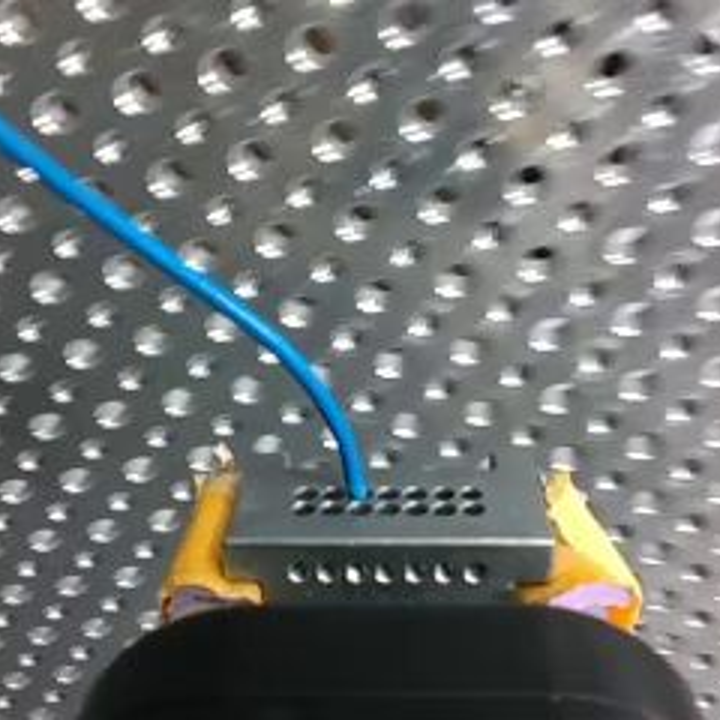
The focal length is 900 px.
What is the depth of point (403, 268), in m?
0.219
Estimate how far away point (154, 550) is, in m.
0.283
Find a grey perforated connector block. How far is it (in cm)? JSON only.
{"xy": [439, 544], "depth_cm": 11.0}
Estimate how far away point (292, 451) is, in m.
0.254
